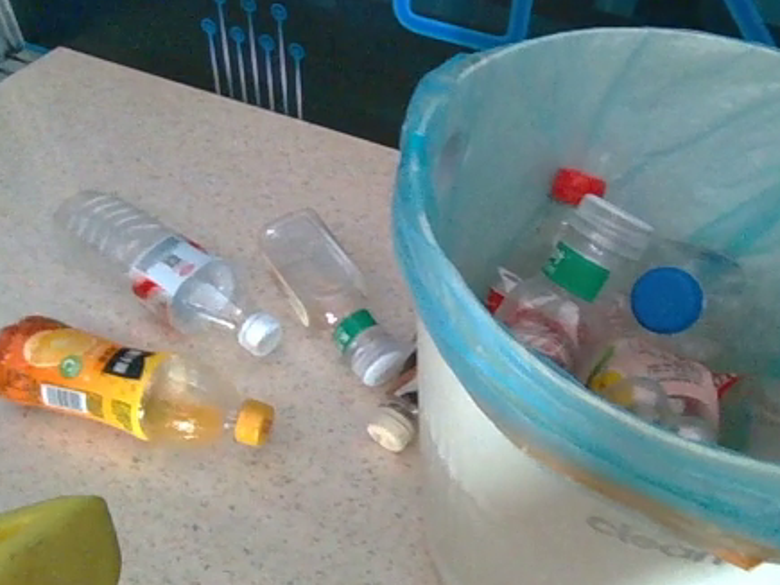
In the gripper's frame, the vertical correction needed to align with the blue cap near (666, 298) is 8 centimeters down.
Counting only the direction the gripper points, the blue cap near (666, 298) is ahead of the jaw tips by 21 centimeters.
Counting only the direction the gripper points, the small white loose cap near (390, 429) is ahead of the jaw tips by 33 centimeters.
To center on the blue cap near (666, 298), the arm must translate right.
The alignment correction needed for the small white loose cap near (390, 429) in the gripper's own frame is 4 centimeters left and 25 centimeters down.
